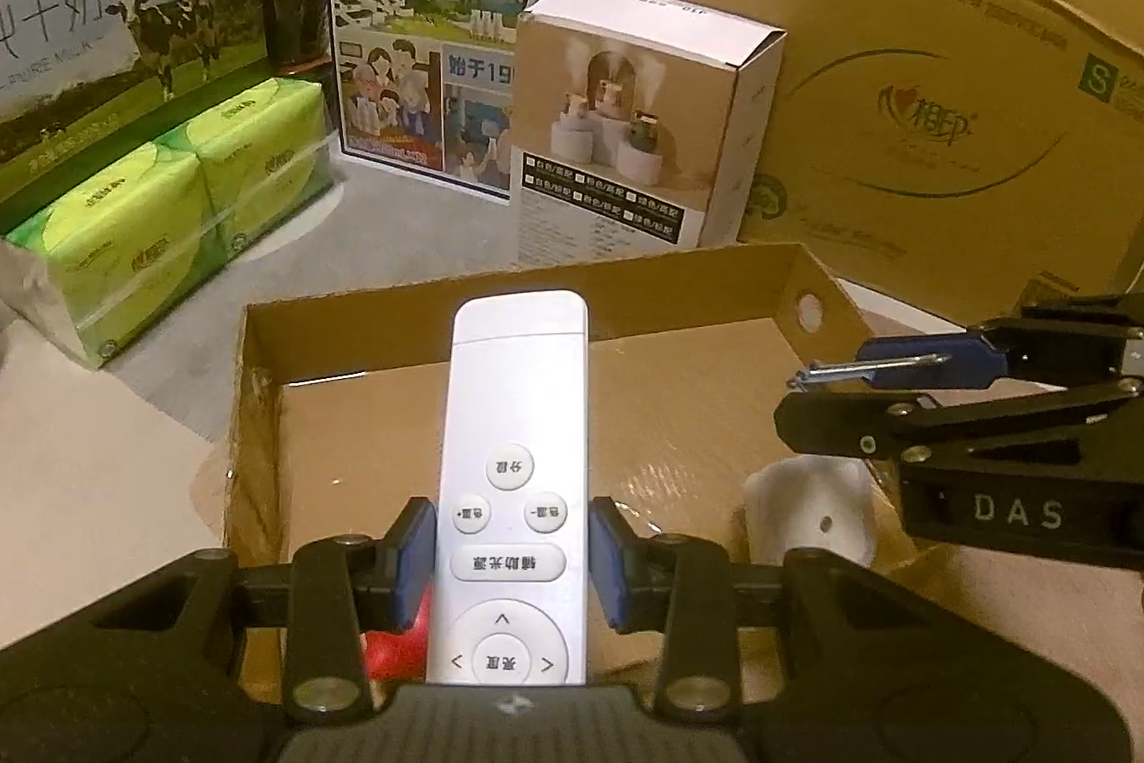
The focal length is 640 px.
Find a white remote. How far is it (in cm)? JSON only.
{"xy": [509, 599], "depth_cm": 13.5}
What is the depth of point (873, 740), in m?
0.05
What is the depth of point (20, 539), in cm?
26.2
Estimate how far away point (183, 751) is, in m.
0.05
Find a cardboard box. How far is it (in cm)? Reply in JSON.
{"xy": [991, 8], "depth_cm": 26.9}
